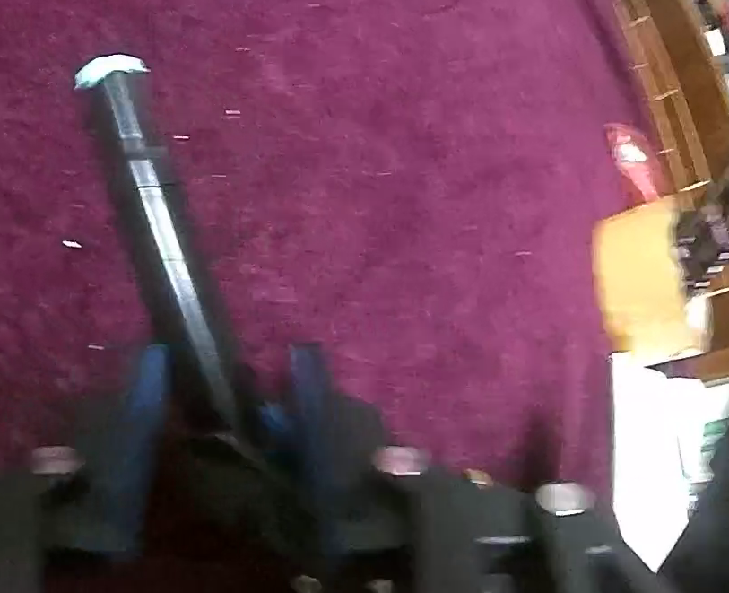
### Could you work out the distance between the surface at column 95, row 252 and the surface at column 652, row 468, in mm?
362

### How far into the scene is the surface at column 82, row 430, counting from the camera, in mm?
84

### Is the surface at column 500, row 364 nearer the camera than the surface at column 652, row 468 is? (Y/N)
Y

### the surface at column 333, row 135 or the surface at column 95, row 252 nearer to camera
surface at column 95, row 252

### Please tell me the depth of the surface at column 637, row 248 as seen from the camera. Use mm.
310

